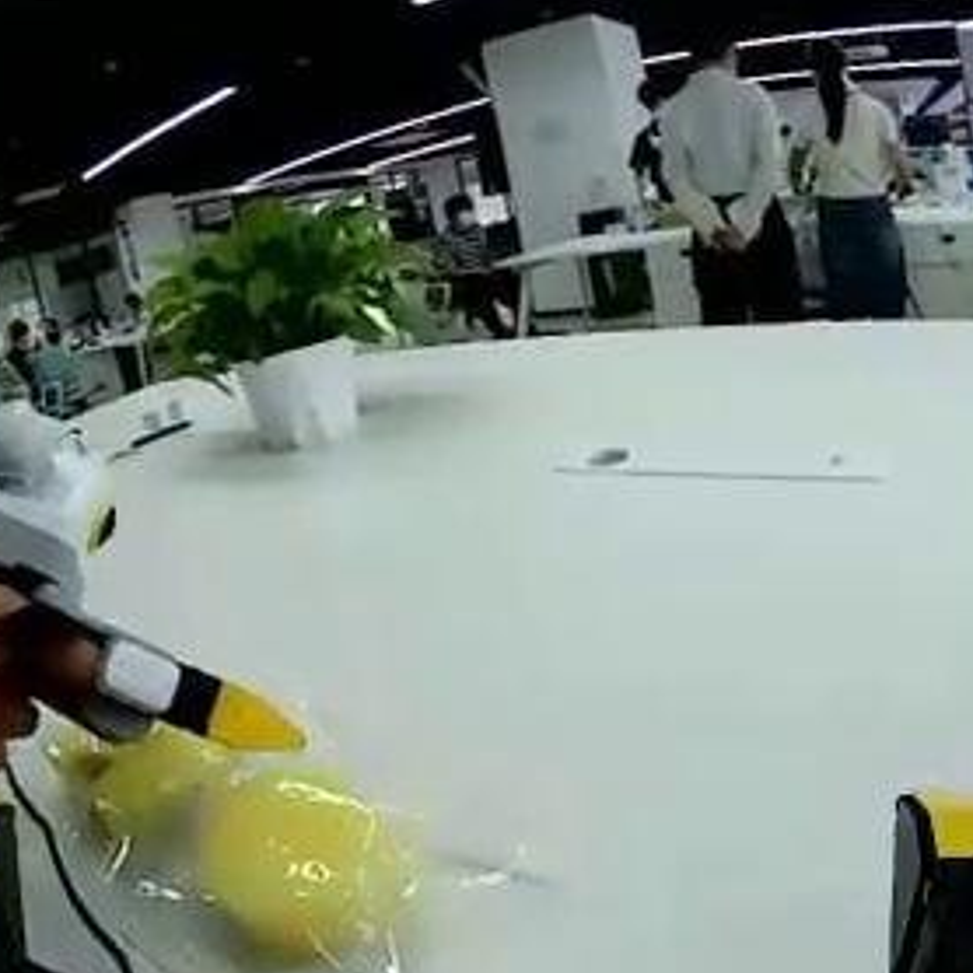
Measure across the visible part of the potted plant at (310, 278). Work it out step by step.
True size: about 28.3 cm
Edges: (236, 376), (370, 200)
Size in pixels = sqrt((370 - 236)^2 + (376 - 200)^2) = 221 px
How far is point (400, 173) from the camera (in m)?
5.926
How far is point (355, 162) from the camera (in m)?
5.888
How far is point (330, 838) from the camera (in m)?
0.252
